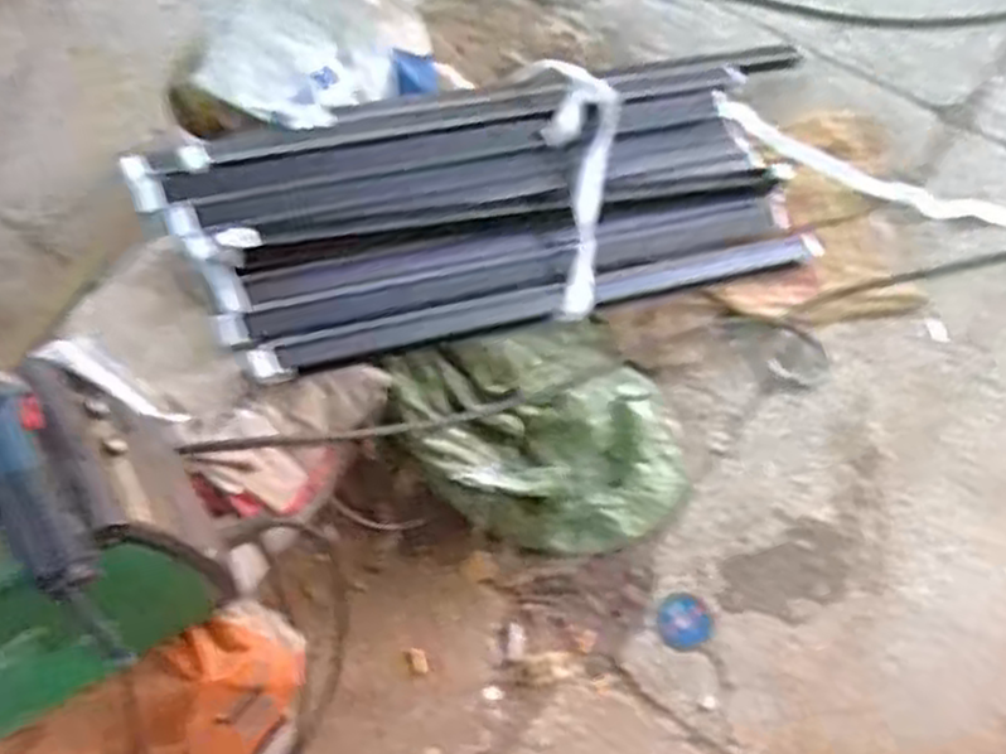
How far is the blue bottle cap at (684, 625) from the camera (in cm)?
143.7
